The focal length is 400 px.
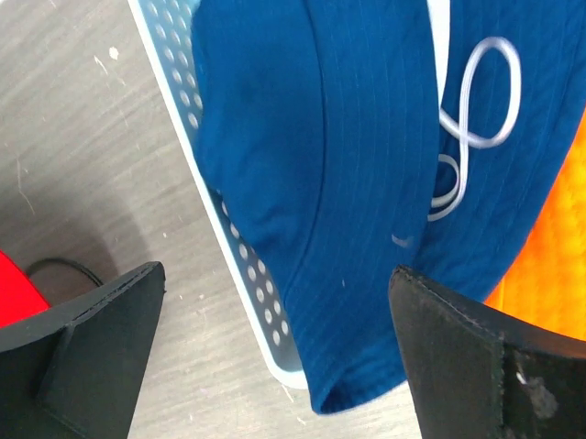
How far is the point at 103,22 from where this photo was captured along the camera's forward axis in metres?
0.335

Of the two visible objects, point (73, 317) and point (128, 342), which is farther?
point (128, 342)

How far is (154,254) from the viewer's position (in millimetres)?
355

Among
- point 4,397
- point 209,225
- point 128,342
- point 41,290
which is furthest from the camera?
point 41,290

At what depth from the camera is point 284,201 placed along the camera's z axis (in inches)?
7.88

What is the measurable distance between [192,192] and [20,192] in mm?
198

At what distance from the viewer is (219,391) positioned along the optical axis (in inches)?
14.04

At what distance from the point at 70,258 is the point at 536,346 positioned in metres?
0.410

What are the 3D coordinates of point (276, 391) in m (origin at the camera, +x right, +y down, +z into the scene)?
(-0.014, 0.149, 0.340)

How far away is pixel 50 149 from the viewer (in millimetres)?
371

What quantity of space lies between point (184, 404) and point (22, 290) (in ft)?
0.624

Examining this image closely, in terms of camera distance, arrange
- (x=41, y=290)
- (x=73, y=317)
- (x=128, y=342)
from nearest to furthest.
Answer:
(x=73, y=317)
(x=128, y=342)
(x=41, y=290)

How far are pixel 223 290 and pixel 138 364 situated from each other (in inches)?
8.61

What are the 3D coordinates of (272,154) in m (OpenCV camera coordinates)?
(-0.010, -0.032, 0.196)

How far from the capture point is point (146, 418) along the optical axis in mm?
386

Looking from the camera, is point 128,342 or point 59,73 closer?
point 128,342

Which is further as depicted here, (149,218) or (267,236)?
(149,218)

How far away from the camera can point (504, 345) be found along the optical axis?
0.246 ft

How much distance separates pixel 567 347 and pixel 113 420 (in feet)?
0.353

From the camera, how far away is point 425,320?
0.113 m

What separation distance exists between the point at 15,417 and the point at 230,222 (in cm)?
18.4

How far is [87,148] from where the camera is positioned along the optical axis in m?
0.359

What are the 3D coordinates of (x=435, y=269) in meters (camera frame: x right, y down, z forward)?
(0.065, 0.023, 0.182)
